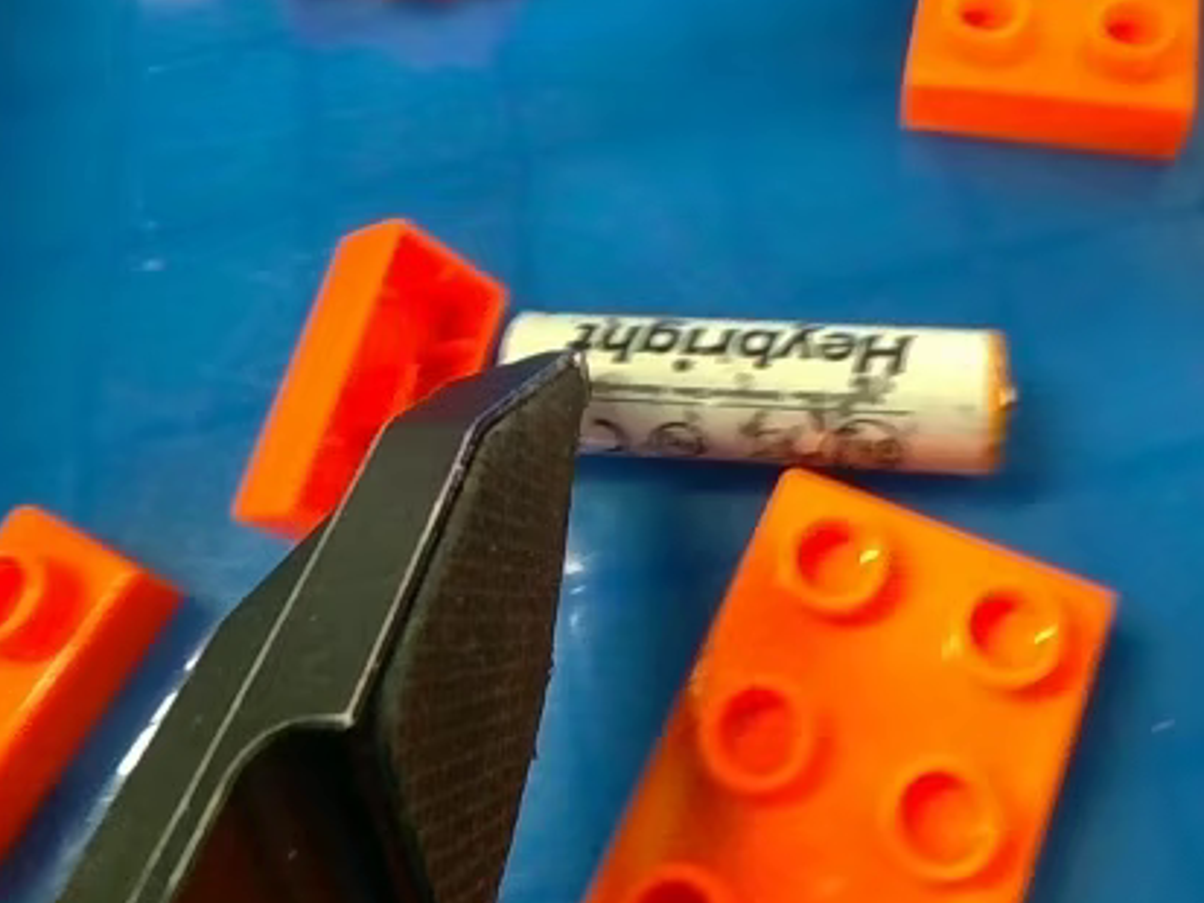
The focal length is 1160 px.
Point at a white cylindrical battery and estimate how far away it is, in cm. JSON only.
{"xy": [759, 388], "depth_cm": 10.9}
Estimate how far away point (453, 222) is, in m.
0.137
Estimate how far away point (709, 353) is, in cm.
11.2
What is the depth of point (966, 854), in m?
0.087
